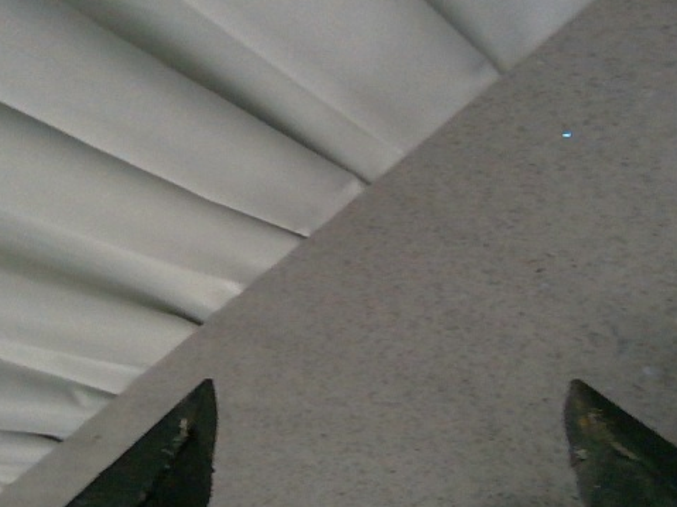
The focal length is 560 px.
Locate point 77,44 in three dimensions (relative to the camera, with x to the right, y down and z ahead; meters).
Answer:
(-0.162, -0.130, 0.349)

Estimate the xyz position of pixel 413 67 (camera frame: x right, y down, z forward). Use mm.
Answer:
(53, -133, 404)

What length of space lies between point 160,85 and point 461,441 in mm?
306

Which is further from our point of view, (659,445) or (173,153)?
(173,153)

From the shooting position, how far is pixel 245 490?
48.0 centimetres

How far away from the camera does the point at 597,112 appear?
1.165 ft

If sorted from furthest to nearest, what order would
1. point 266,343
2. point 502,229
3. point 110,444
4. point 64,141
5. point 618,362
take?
1. point 110,444
2. point 266,343
3. point 64,141
4. point 502,229
5. point 618,362

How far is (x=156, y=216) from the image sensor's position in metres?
0.477

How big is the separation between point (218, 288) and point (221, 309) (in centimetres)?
3.3

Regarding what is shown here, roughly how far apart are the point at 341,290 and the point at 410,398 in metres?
0.124

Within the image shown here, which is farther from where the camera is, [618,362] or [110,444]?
[110,444]

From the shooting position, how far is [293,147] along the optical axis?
1.496 ft

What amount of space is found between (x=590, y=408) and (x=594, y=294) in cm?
24.7

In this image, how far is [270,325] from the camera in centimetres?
53.4

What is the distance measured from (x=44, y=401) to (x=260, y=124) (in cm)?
52.0

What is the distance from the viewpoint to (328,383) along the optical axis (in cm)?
45.0

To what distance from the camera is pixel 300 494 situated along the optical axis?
43.0 cm

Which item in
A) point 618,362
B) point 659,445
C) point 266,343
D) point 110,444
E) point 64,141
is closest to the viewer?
point 659,445

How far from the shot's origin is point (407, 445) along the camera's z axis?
37.3 cm

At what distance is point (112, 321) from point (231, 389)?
0.532 feet

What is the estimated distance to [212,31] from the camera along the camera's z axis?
0.382 m

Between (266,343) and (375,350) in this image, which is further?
(266,343)

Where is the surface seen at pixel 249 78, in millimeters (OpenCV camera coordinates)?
(-65, -129, 415)
